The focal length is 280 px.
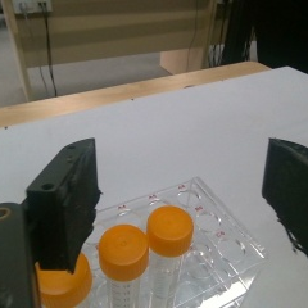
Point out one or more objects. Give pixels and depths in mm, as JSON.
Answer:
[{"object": "tubes", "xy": [122, 248], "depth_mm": 112}]

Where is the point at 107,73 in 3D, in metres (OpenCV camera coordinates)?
(-0.381, -0.652, 2.265)

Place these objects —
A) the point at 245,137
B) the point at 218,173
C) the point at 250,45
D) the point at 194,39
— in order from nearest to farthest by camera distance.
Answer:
the point at 218,173 < the point at 245,137 < the point at 250,45 < the point at 194,39

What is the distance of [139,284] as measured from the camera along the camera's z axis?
12.4cm

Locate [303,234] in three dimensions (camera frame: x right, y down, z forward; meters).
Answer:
(0.044, 0.023, 0.081)

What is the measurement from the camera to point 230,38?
4.961 feet

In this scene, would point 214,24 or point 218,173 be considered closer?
point 218,173

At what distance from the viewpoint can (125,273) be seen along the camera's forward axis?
0.110 metres

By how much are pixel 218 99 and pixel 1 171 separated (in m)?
0.355

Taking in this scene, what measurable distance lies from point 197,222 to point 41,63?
151.8cm

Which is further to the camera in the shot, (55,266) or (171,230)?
(171,230)

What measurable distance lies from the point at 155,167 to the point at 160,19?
1505mm

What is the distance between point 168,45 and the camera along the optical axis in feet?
5.649

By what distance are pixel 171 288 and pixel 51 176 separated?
0.321 ft

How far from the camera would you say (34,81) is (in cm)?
162.6

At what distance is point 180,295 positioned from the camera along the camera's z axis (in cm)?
15.3

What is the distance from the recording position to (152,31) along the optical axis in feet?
5.354

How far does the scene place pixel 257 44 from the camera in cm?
151.8
